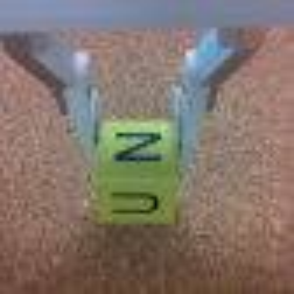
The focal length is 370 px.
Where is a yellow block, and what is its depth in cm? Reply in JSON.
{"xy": [138, 180], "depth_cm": 16.8}
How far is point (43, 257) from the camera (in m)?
0.20
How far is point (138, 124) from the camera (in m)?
0.19
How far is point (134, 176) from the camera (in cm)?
16.8
